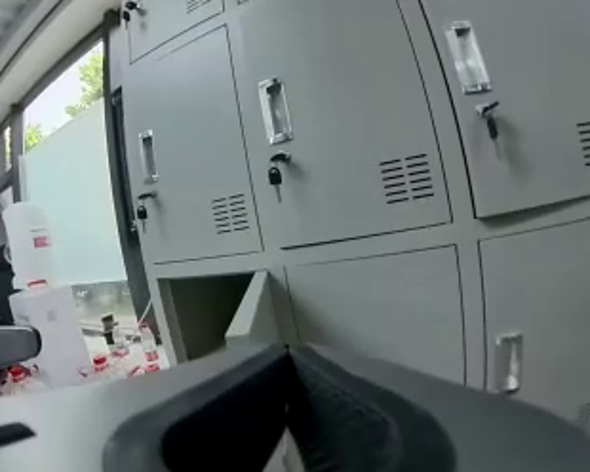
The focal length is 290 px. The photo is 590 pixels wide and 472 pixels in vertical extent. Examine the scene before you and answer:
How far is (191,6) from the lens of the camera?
44.9 centimetres

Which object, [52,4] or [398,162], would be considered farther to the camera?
[52,4]

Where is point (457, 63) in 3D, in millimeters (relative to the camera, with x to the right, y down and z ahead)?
(228, -233, 326)

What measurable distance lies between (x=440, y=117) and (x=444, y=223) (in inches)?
5.80

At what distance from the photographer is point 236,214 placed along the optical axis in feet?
1.559

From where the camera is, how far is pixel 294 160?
0.429 meters

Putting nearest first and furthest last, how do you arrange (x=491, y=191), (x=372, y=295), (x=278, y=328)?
1. (x=491, y=191)
2. (x=372, y=295)
3. (x=278, y=328)

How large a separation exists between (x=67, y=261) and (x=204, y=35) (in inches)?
87.59

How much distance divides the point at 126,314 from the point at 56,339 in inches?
19.39

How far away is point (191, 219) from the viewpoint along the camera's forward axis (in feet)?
1.673

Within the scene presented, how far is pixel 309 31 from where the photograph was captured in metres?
0.388

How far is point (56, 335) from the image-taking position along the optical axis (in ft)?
4.062

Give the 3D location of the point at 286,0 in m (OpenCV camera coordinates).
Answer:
(-0.012, -0.392, 0.390)

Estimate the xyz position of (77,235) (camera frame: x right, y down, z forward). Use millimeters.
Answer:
(-1581, 23, 1793)

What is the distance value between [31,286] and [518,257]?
1910 millimetres

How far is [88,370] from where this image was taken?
3.650ft

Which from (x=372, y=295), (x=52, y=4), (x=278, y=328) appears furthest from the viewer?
(x=52, y=4)

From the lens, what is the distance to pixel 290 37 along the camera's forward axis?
1.309 ft

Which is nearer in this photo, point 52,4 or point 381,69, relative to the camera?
point 381,69

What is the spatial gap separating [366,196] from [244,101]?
253 millimetres

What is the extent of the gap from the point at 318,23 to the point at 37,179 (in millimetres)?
2775

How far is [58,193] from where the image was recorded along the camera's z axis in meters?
1.835
